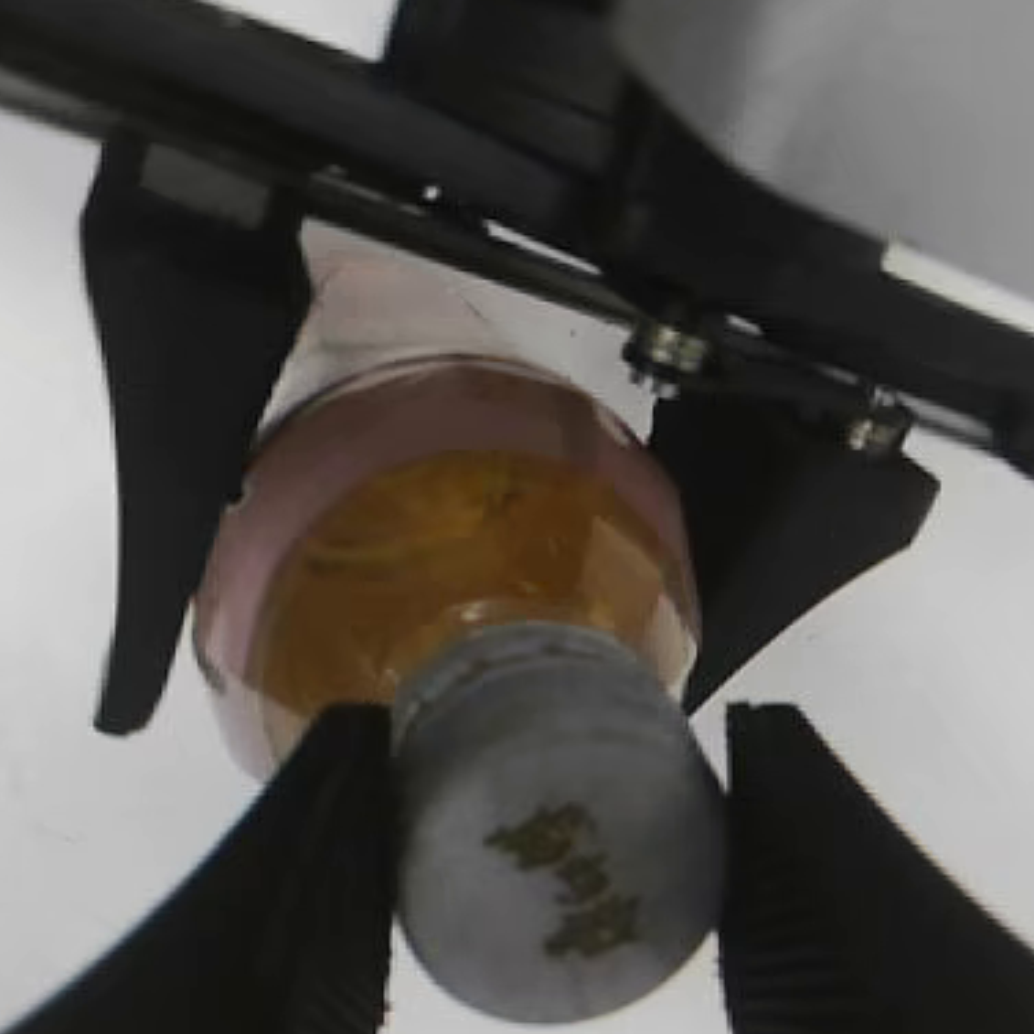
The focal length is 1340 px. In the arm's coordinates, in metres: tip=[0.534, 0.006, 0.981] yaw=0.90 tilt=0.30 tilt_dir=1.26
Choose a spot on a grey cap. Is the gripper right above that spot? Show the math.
Grey cap: at (558, 857)
Spot straight below the gripper: (564, 812)
Gap right in the picture ≈ -0.006 m
Gap up in the picture ≈ 0.006 m (measured parallel to the ground, though from here the point appears below the landing spot)
Picture right, in the arm's axes = (cos(yaw), sin(yaw)) = (cos(0.90), sin(0.90)) = (0.622, 0.783)
Picture up, in the arm's axes = (-sin(yaw), cos(yaw)) = (-0.783, 0.622)
Move = gap right × picture right + gap up × picture up = -0.006 × (0.622, 0.783) + 0.006 × (-0.783, 0.622) = (-0.008, -0.001) m
Goal = tip + move = (0.534, 0.006) + (-0.008, -0.001) = (0.526, 0.005) m
Length of the move = √((-0.008)² + (-0.001)²) = 0.008 m
Lined up (within 0.02 m)? 0.008 < 0.02, so yes
